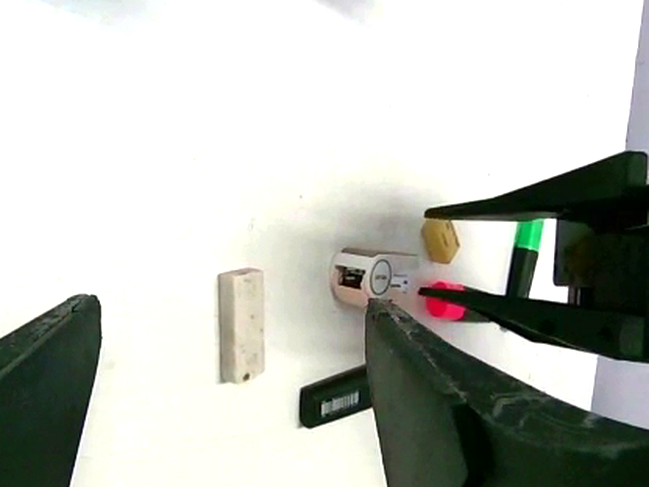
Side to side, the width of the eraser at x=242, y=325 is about 2.4 centimetres.
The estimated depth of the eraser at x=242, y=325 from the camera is 29.5 centimetres.
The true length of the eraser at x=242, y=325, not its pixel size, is 5.6 centimetres.
